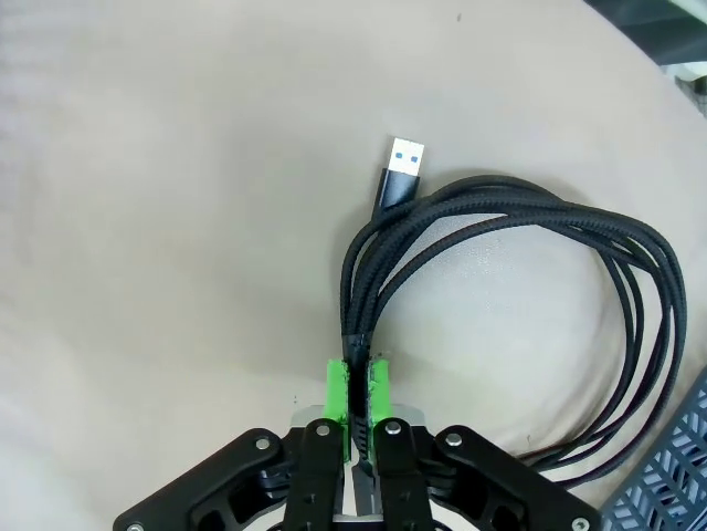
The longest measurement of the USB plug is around 2.6 cm.
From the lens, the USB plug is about 14.3 cm away.
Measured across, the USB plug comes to 1.4 cm.
